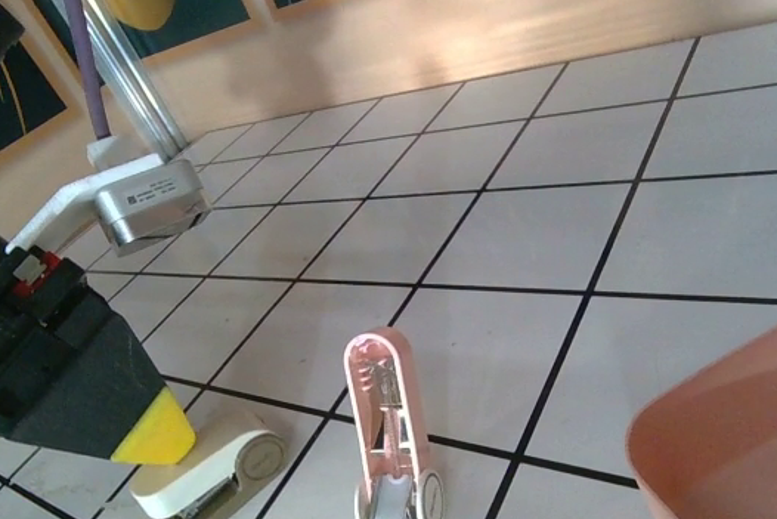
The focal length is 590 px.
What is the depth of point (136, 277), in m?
0.521
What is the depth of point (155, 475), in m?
0.253
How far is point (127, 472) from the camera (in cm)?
32.3
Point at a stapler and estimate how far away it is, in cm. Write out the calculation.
Location: (399, 496)
Opposite edges: (357, 496), (444, 495)
Size in the image = sqrt((444 - 357)^2 + (496 - 495)^2) = 87 px
Real size: about 3.3 cm
Depth = focal length * real size / size in the image = 590 * 3.3 / 87 = 22.4 cm
